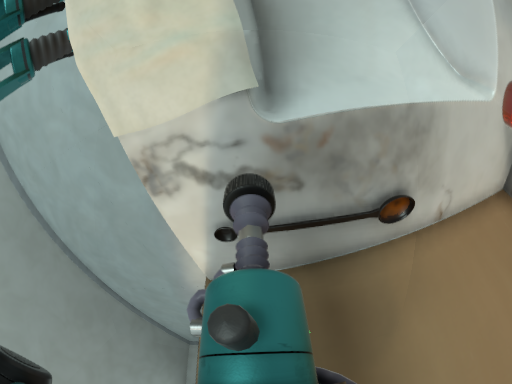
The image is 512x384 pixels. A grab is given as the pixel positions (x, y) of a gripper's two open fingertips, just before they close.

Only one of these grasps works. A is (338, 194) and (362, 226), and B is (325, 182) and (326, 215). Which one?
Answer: A

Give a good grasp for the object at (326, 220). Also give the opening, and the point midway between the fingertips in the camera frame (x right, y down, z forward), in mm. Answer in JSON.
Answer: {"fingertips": [[346, 223], [347, 201]], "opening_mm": 32, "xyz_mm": [95, 22, 202]}

